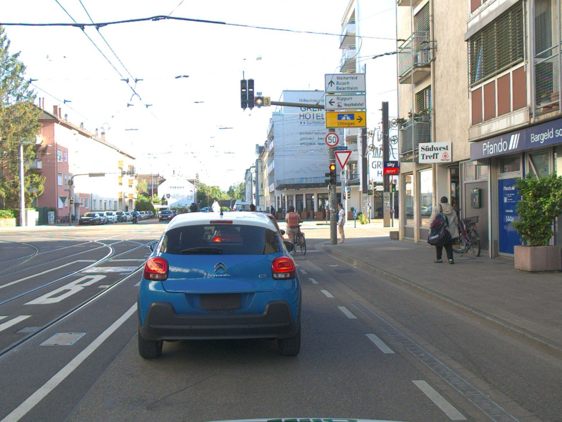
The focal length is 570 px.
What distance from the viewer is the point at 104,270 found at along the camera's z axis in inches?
566

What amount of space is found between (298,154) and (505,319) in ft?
221

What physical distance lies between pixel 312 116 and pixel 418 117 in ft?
183

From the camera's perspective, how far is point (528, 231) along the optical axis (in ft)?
38.3

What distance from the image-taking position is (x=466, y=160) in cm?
1672

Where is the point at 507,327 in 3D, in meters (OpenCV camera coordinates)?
(2.81, 1.38, 7.04)

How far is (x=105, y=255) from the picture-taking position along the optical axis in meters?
18.9

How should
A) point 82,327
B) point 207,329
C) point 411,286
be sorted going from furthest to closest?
point 411,286
point 82,327
point 207,329

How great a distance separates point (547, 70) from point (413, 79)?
900 cm

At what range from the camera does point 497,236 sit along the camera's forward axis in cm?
1475

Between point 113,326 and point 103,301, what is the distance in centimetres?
202

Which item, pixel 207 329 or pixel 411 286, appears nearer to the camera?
pixel 207 329

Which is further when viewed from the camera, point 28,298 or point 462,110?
point 462,110

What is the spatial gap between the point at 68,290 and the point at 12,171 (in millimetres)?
64130

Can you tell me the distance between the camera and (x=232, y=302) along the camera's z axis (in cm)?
549

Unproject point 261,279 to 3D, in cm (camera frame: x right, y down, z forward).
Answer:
(-20, 65, 560)

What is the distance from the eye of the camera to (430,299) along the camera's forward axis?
9.60 m

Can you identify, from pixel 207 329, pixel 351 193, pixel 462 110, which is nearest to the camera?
pixel 207 329

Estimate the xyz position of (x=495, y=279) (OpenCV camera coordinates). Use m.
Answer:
(3.99, 1.22, 10.58)

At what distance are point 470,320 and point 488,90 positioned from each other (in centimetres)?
774

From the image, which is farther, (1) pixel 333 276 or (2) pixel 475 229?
(2) pixel 475 229

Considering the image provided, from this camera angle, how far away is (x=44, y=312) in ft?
28.5

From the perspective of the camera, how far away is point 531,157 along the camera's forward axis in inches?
512
